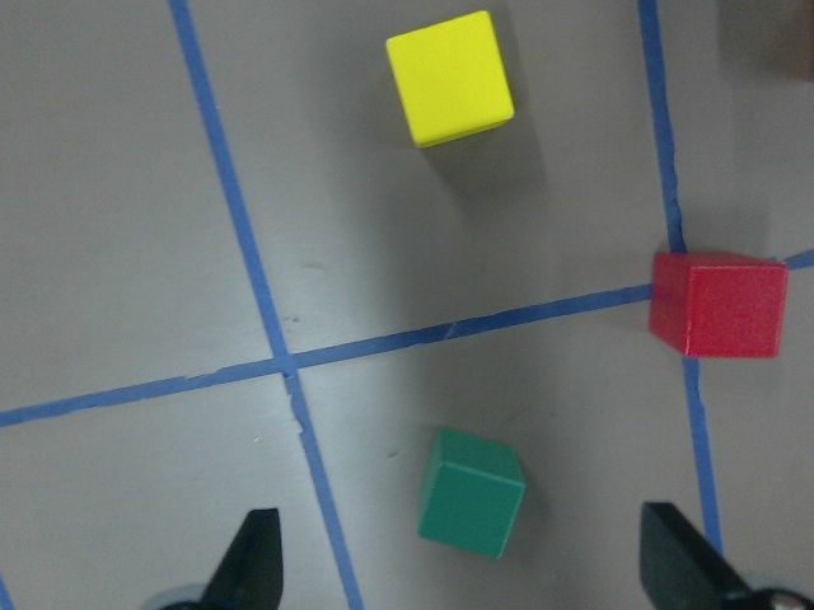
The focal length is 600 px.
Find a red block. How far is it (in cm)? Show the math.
Location: (716, 304)
Edge pixels: (652, 303), (782, 308)
Span in the image = sqrt((782 - 652)^2 + (308 - 303)^2) = 130 px
True span: about 6.6 cm
Depth = focal length * true span / span in the image = 600 * 6.6 / 130 = 30.5 cm
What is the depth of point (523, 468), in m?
0.383
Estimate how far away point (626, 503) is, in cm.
38.7
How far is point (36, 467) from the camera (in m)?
0.393
